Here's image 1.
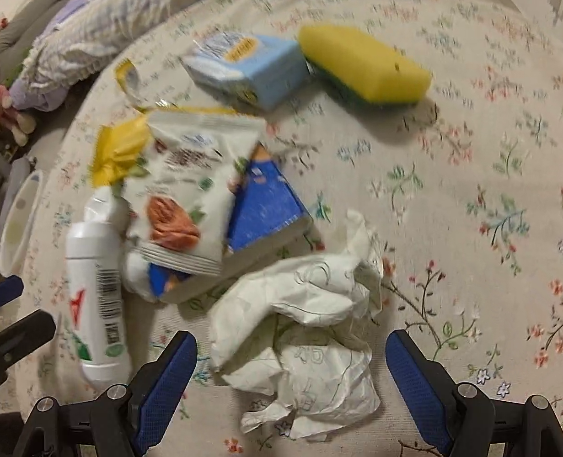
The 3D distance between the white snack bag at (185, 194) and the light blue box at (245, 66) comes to 10.1 cm.
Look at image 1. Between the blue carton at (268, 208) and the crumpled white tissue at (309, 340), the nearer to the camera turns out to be the crumpled white tissue.
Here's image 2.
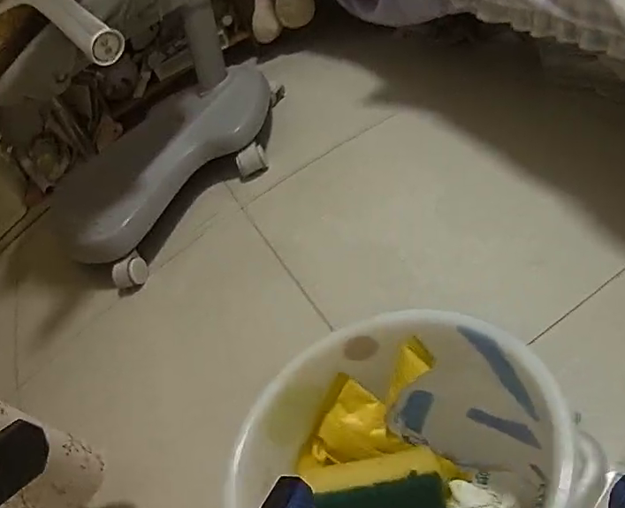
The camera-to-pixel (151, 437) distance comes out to 72.9 cm.
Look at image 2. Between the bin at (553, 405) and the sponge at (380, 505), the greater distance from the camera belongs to the sponge.
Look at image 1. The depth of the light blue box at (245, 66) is 17.1 cm.
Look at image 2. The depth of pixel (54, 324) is 104.7 cm.
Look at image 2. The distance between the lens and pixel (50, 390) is 91.1 cm.
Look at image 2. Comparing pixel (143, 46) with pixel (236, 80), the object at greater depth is pixel (143, 46).
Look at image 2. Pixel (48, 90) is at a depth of 83.9 cm.
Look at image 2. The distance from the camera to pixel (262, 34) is 147.1 cm.
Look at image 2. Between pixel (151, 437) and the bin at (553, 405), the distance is 64.0 cm.
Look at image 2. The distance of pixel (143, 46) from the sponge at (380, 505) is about 161.5 cm.
